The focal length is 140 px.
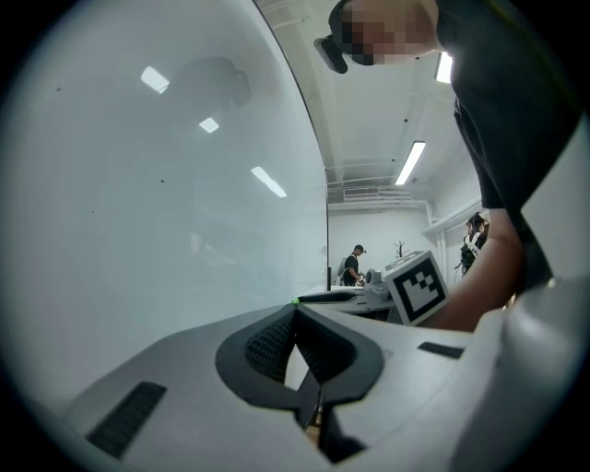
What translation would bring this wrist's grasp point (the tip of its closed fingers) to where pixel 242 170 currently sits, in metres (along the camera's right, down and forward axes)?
(-0.066, -0.126, 0.031)

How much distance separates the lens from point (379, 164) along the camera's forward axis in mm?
2774

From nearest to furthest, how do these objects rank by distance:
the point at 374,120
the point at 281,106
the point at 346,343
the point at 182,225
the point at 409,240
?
the point at 346,343, the point at 182,225, the point at 281,106, the point at 374,120, the point at 409,240

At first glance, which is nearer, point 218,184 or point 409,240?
point 218,184

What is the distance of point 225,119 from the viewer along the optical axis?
0.350ft

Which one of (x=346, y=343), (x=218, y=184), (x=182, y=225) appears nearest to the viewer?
(x=346, y=343)

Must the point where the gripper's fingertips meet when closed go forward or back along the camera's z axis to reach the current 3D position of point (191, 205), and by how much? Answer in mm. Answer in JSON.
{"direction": "back", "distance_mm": 21}

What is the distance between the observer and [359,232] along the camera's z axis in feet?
12.163

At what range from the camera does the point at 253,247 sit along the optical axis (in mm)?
166

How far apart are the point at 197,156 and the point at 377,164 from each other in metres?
3.743

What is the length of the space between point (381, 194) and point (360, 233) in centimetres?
120.0

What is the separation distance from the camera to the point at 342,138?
2.239 m

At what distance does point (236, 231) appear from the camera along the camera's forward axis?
5.43 inches

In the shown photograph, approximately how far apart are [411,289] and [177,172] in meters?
0.223

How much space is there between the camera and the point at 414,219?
3277 mm

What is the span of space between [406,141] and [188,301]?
3472 mm

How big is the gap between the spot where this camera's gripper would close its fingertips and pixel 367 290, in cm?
9.9

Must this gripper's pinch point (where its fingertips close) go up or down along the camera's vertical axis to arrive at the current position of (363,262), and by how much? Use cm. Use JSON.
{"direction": "down", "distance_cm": 66.4}

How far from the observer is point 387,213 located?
357.7cm

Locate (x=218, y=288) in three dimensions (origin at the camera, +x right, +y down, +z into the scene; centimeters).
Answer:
(-7.0, 4.8, 11.2)

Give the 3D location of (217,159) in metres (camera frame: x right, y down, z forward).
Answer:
(-0.070, -0.069, 0.106)

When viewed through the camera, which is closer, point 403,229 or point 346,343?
point 346,343

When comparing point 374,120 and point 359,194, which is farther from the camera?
point 359,194

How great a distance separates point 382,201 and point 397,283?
13.007ft

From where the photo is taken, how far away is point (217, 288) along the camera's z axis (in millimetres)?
111

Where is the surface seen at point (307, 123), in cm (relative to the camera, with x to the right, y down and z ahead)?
(4.5, -40.7, 42.5)

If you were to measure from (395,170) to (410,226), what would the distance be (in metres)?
1.639
